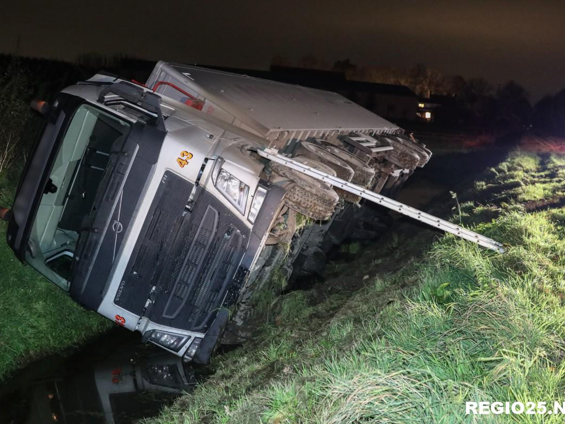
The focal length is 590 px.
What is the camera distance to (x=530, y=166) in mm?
18101

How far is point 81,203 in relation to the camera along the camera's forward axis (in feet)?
23.0

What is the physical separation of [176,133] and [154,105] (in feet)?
1.72

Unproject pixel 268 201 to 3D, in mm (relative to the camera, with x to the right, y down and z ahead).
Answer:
(-132, -100, 5409)

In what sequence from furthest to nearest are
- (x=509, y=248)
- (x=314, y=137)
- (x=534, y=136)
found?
(x=534, y=136) > (x=314, y=137) > (x=509, y=248)

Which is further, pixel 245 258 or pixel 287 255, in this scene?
pixel 287 255

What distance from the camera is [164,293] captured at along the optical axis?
17.3 feet

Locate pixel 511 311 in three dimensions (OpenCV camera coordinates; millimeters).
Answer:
(1617, 704, 4191)

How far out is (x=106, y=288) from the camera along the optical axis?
17.0ft

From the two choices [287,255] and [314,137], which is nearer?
[287,255]

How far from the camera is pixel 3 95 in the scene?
9.51 m

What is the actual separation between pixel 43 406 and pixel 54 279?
55.7 inches

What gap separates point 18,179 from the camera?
9.37 meters

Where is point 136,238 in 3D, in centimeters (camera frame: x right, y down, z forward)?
(-128, 23, 513)

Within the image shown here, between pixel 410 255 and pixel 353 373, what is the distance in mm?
4941

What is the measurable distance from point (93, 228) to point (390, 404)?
10.6 feet

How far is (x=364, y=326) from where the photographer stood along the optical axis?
490 centimetres

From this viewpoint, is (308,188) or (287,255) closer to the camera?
(308,188)

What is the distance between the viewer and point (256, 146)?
6019mm

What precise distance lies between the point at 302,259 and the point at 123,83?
4022 millimetres

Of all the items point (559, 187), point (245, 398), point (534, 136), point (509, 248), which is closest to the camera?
point (245, 398)

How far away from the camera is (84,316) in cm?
694

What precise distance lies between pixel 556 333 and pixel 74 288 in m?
3.95
